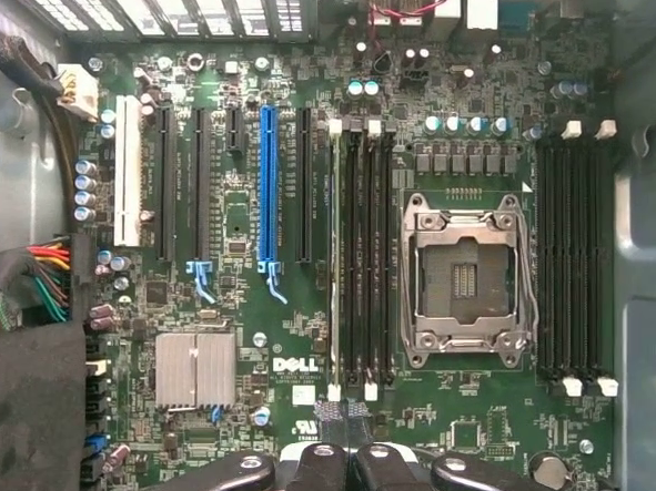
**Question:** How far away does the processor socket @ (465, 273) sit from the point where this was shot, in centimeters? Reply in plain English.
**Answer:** The processor socket @ (465, 273) sits 26.2 cm from the camera.

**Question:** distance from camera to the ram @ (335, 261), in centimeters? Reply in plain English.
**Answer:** Seen from the camera, the ram @ (335, 261) lies at a depth of 25.9 cm.

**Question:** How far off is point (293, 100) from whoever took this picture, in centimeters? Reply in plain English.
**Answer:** Point (293, 100) lies at roughly 26.7 cm from the camera.

